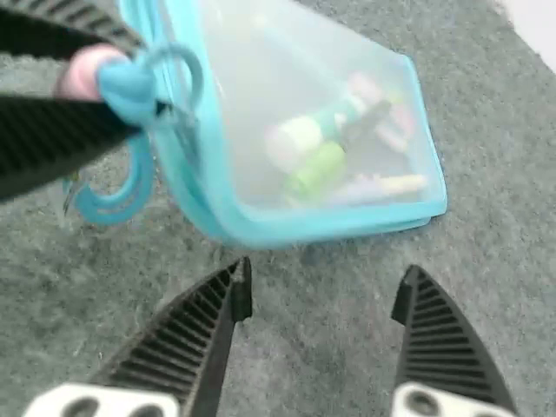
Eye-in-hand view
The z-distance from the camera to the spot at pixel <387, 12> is 339 mm.
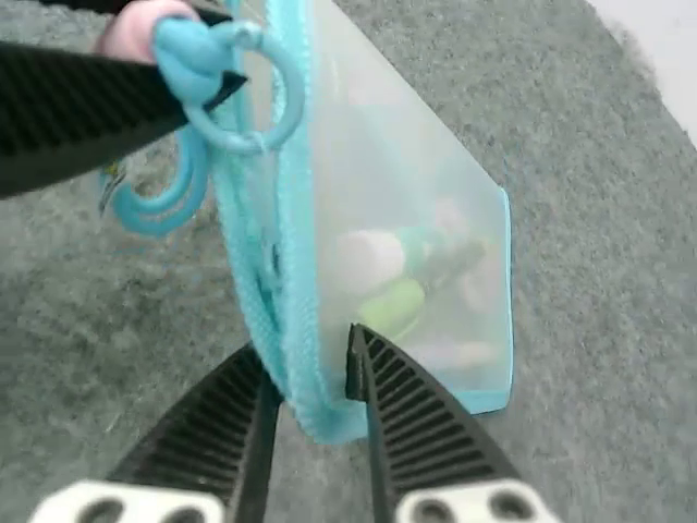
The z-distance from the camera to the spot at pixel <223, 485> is 82 mm.
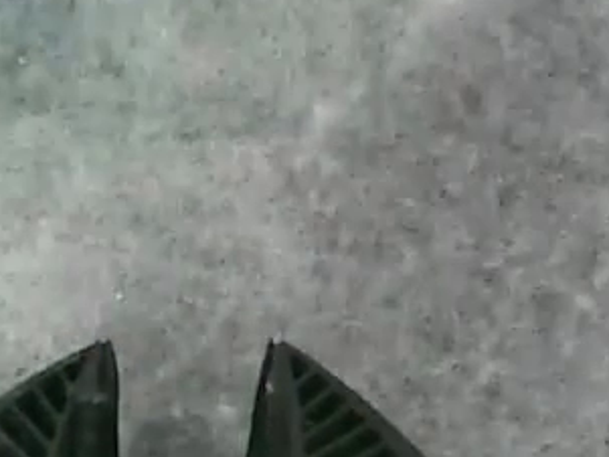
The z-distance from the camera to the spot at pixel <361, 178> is 152 mm.
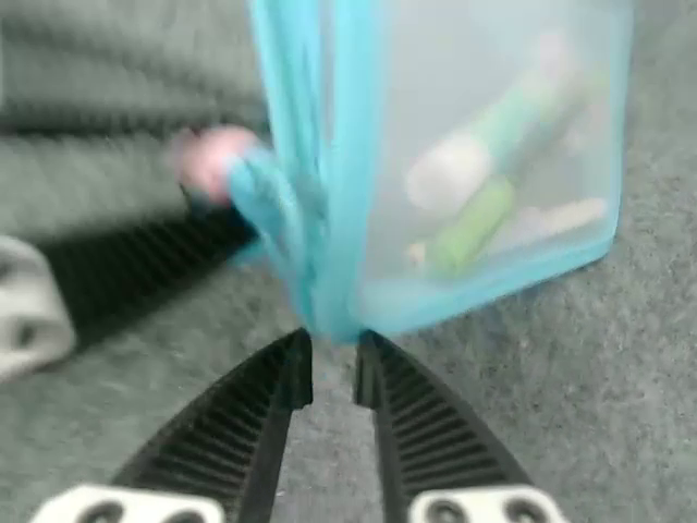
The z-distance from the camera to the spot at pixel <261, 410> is 100 mm.
